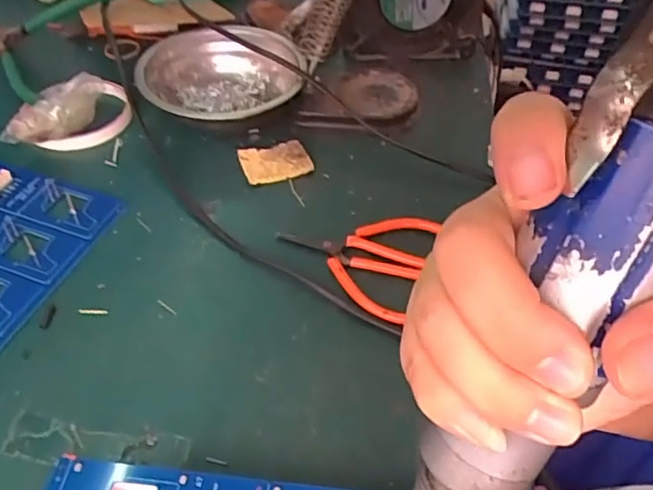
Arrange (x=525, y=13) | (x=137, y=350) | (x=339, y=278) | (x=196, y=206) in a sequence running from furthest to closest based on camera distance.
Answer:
(x=525, y=13) → (x=196, y=206) → (x=339, y=278) → (x=137, y=350)

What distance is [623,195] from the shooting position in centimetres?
13.8

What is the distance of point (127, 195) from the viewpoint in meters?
0.416

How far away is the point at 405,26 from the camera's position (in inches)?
20.77

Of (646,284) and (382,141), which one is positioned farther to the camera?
(382,141)

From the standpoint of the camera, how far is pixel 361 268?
14.73 inches

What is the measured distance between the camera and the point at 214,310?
0.351m

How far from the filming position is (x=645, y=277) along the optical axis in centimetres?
14.3

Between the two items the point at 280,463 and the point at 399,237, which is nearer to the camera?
the point at 280,463

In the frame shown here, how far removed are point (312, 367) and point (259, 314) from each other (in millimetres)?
48

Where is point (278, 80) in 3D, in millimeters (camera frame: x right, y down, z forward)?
(-40, -137, 498)

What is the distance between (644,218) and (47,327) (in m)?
0.311

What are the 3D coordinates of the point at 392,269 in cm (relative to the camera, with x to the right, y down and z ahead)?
(4.1, 1.5, 37.2)

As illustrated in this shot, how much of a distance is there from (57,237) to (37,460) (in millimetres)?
149

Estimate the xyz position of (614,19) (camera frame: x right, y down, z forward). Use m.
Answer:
(0.337, -0.265, 0.705)

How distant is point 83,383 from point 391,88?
0.328 metres

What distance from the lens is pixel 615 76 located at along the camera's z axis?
128mm

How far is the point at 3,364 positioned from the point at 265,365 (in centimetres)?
14.0

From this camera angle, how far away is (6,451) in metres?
0.290

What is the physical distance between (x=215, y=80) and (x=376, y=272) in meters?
0.233

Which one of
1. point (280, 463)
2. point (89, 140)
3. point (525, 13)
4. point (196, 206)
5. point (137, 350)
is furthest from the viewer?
point (525, 13)

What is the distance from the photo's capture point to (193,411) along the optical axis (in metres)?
0.308

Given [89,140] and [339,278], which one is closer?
[339,278]
